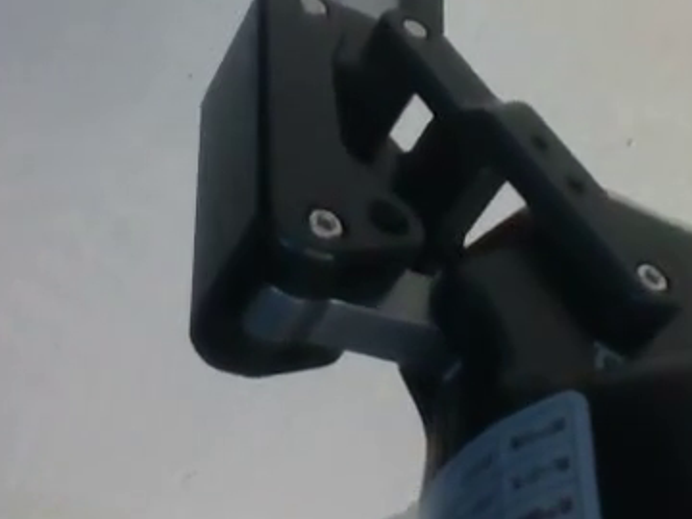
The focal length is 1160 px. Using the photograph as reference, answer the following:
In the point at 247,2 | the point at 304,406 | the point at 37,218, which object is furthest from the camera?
the point at 304,406

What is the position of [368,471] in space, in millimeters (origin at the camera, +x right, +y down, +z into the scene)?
(12, 114, 635)

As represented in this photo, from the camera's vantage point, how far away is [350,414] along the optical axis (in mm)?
599

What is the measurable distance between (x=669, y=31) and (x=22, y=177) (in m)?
0.26

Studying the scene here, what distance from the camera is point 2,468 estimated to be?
2.036 ft

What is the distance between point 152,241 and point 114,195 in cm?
3.0

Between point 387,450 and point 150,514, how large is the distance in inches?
5.37

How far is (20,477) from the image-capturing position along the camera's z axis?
24.68 inches

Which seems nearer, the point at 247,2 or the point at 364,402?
the point at 247,2

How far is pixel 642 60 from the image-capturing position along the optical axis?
1.443ft

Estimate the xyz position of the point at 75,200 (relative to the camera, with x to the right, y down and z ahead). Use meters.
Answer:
(-0.109, -0.024, 0.487)

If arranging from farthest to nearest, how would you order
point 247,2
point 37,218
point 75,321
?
point 75,321
point 37,218
point 247,2

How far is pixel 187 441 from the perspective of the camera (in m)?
0.61

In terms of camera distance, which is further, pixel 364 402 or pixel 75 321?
pixel 364 402

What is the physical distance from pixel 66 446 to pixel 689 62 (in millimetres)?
362

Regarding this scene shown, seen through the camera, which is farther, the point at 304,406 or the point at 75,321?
the point at 304,406

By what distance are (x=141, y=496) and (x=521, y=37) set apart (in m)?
0.35

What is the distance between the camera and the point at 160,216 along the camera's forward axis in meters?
0.49

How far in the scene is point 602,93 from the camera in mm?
451

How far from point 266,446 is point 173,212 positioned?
17.2 cm

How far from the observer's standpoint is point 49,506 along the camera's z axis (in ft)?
2.12

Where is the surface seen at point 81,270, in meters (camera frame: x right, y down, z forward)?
(-0.113, 0.004, 0.517)

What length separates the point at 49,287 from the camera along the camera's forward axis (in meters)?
0.52
